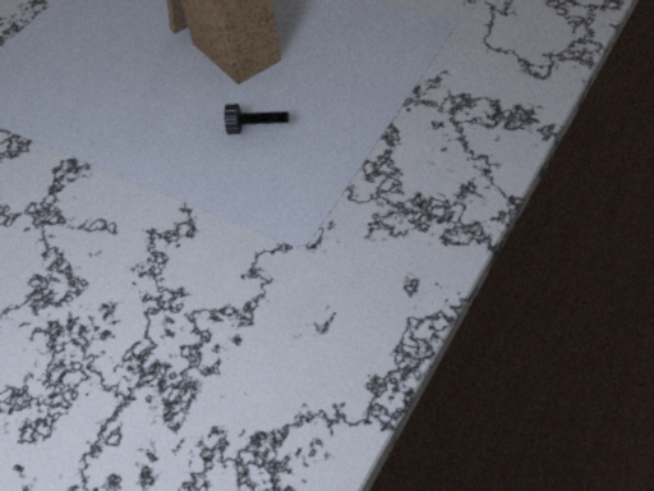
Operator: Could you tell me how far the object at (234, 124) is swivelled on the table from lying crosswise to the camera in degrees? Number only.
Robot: 1
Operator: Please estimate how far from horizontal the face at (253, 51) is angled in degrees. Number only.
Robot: 90
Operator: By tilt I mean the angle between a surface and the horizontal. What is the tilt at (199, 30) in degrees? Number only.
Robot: 90
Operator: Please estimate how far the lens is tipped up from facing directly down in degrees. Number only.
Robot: 37
